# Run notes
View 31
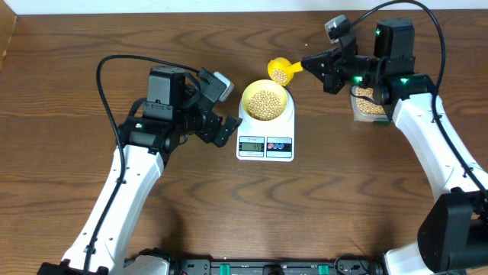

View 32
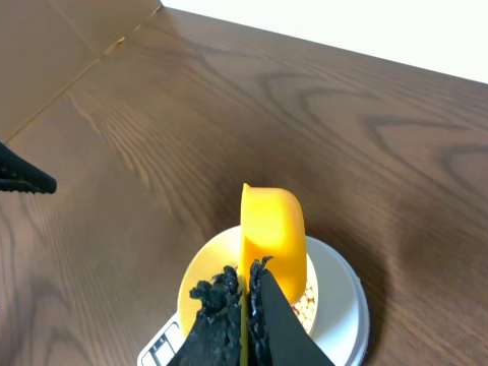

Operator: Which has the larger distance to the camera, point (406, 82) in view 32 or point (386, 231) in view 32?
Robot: Point (406, 82) in view 32 is further.
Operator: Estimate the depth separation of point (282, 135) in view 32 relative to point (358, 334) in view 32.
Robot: Depth difference is 19.2cm.
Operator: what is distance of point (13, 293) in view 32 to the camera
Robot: It's 48.8cm away.
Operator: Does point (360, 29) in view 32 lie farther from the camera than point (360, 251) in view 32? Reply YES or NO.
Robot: YES
